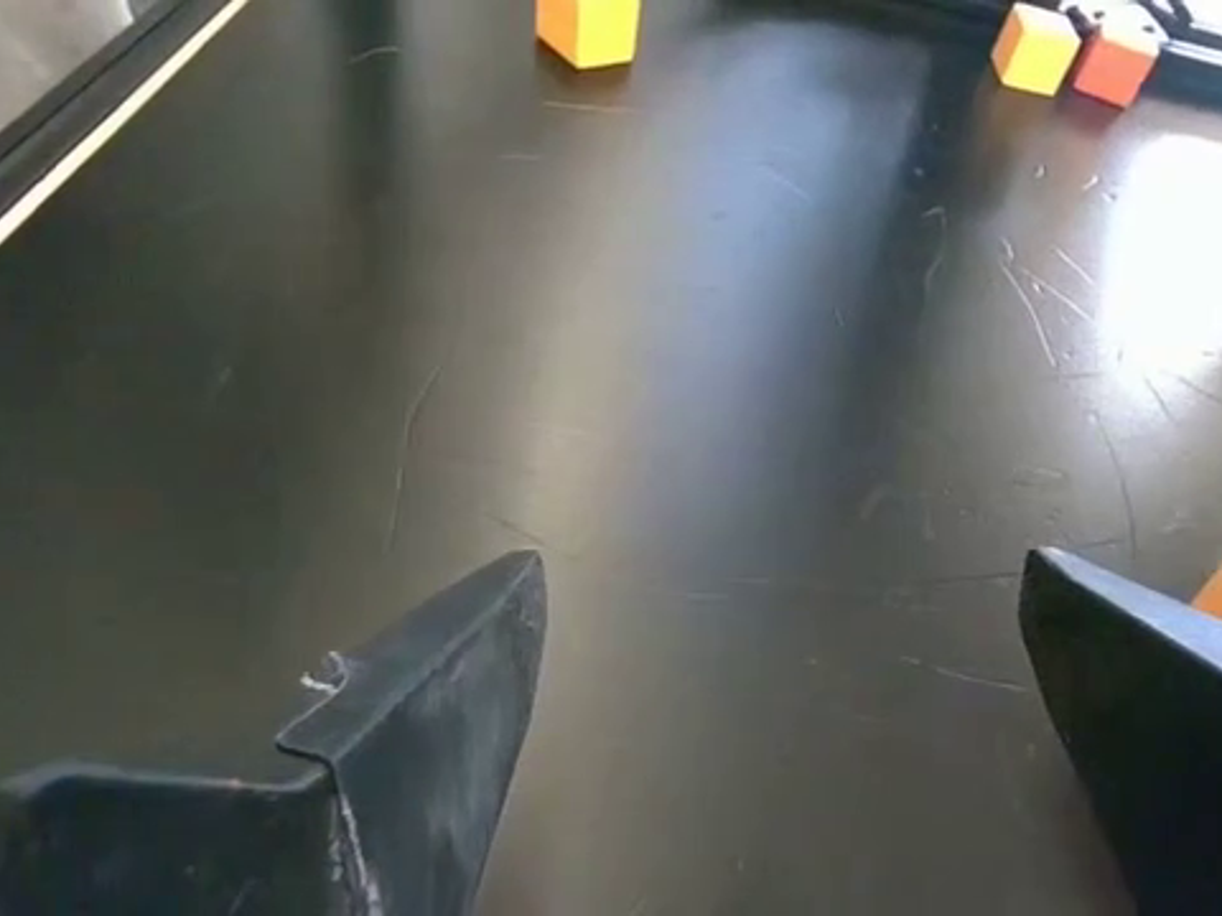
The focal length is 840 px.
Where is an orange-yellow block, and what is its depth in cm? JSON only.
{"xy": [589, 36], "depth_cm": 34.2}
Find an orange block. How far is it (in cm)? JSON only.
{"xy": [1121, 49], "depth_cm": 42.5}
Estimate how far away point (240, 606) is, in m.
0.170
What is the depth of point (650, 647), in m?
0.185
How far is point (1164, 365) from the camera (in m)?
0.300
